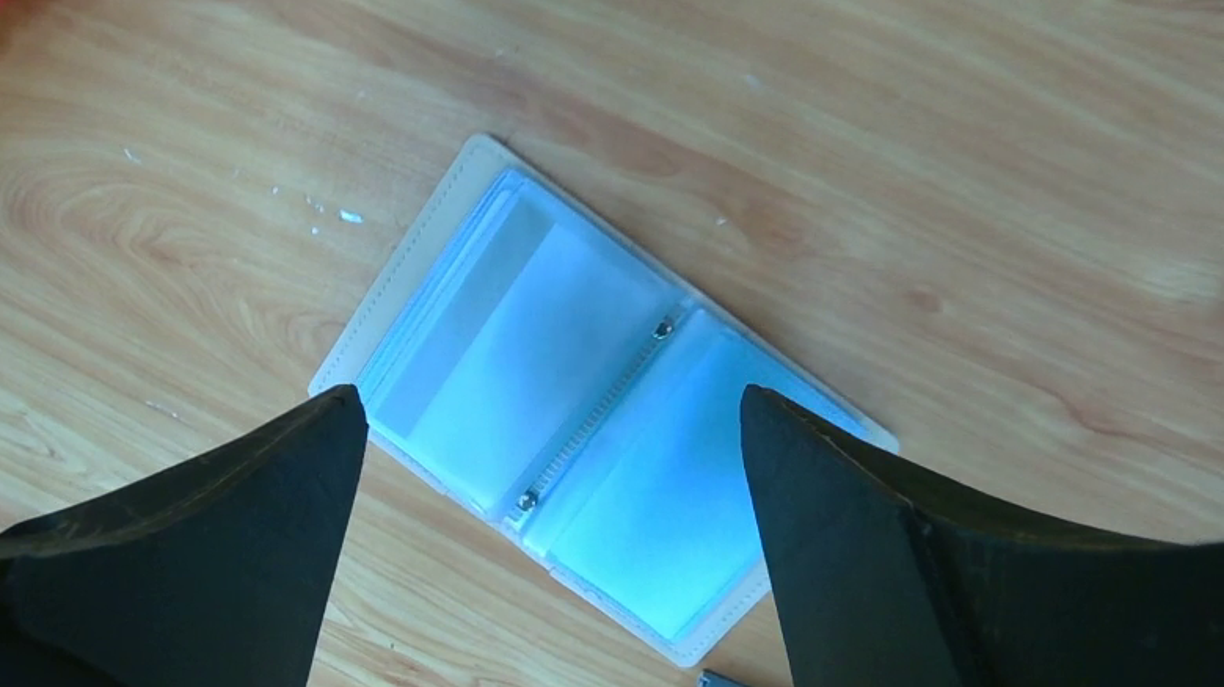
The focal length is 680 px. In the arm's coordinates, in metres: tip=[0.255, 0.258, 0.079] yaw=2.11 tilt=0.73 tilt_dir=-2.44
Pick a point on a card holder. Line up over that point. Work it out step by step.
Card holder: pixel (551, 369)
Going straight down, the gripper lands at: (563, 350)
Error right in the picture ≈ -0.004 m
Error up in the picture ≈ -0.006 m
Picture right, in the arm's axes = (cos(yaw), sin(yaw)) = (cos(2.11), sin(2.11)) = (-0.513, 0.858)
Picture up, in the arm's axes = (-sin(yaw), cos(yaw)) = (-0.858, -0.513)
Move = error right × picture right + error up × picture up = -0.004 × (-0.513, 0.858) + (-0.006) × (-0.858, -0.513) = (0.007, 0.000) m
Goal = tip + move = (0.255, 0.258) + (0.007, 0.000) = (0.262, 0.258) m
Length of the move = √(0.007² + 0.000²) = 0.007 m
Already lined up (within 0.02 m)? 0.007 < 0.02, so yes
